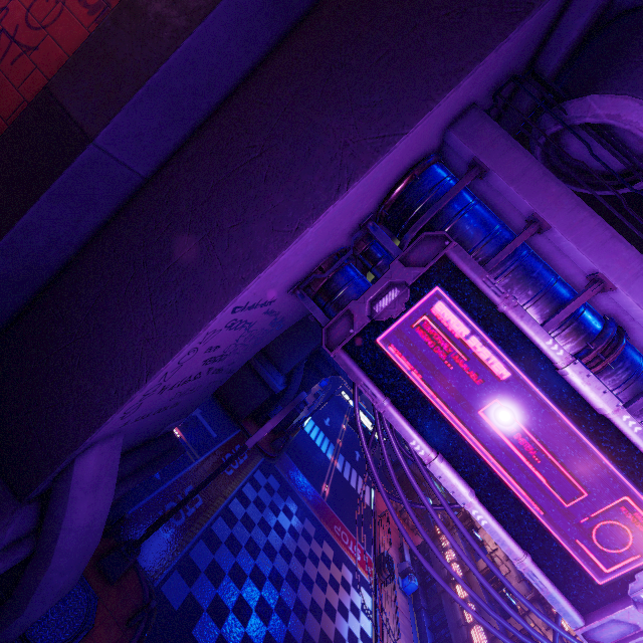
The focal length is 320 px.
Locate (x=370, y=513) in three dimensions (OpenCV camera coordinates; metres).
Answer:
(4.60, 18.15, 30.33)

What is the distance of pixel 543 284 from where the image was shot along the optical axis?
6086 mm

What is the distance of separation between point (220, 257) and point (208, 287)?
56 centimetres

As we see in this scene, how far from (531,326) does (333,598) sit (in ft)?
66.3

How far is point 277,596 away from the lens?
1518cm

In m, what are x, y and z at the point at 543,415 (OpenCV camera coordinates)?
(3.82, 1.62, 5.54)

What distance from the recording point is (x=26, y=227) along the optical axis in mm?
4926

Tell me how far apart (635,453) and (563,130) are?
620 cm

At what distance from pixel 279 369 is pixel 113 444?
55.9 feet

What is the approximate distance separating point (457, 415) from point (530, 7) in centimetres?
662

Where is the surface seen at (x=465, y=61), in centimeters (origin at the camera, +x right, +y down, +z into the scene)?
(224, -404, 500)

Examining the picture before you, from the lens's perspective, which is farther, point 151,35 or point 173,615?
point 173,615

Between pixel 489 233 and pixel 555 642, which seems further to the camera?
pixel 555 642

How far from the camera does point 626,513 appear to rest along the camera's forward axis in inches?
210

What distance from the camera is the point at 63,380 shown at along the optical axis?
5.93 m

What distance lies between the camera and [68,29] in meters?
5.12

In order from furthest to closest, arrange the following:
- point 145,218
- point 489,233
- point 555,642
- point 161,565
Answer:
point 161,565, point 555,642, point 489,233, point 145,218

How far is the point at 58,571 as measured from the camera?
6141 mm

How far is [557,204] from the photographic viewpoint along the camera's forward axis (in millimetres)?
5773

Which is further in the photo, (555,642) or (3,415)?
(555,642)

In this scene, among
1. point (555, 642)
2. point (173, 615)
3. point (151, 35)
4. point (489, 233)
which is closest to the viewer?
point (151, 35)

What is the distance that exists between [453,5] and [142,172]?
5.73 m

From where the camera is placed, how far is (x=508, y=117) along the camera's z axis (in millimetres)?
6094
